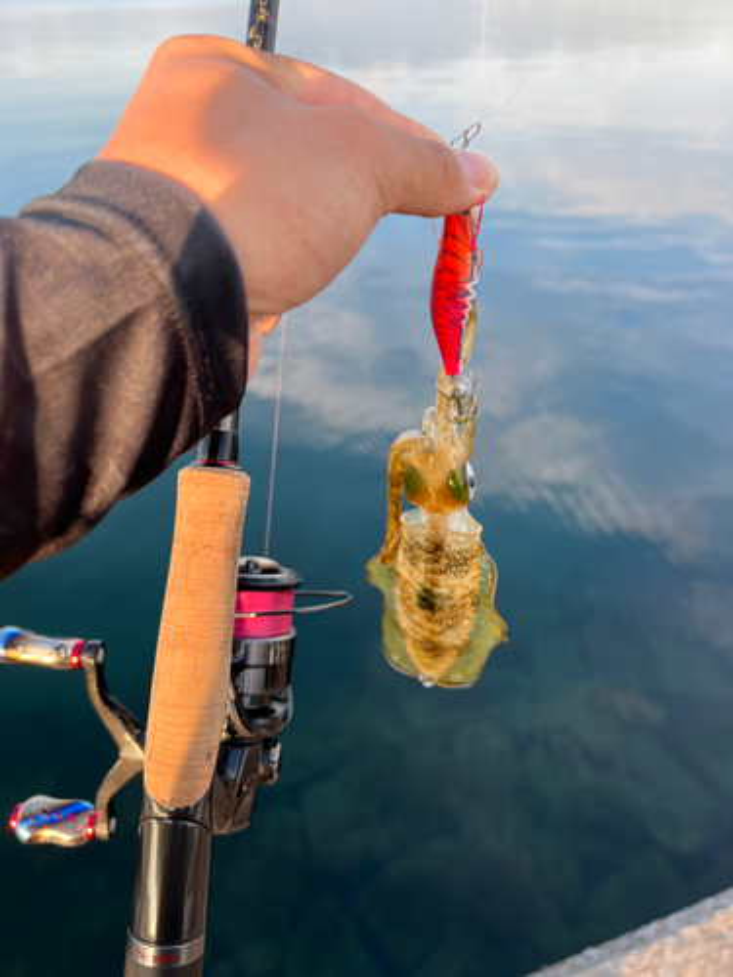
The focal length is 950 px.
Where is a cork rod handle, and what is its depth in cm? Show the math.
Pixel: (196, 634)
Opposite edges: (172, 806), (215, 469)
Size in pixels = √((215 − 172)² + (806 − 469)²) = 340 px
Physical size ≈ 14.7 cm
Distance from the camera = focal length × physical size / size in pixels = 950 × 14.7 / 340 = 41.1 cm
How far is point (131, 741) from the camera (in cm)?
51.3
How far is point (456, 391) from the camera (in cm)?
49.9
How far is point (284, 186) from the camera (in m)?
0.275
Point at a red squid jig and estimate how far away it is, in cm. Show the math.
Pixel: (454, 284)
Opposite edges: (446, 372), (464, 212)
Size in pixels = √((464 − 446)² + (372 − 212)²) = 161 px
Physical size ≈ 7.6 cm
Distance from the camera = focal length × physical size / size in pixels = 950 × 7.6 / 161 = 44.8 cm
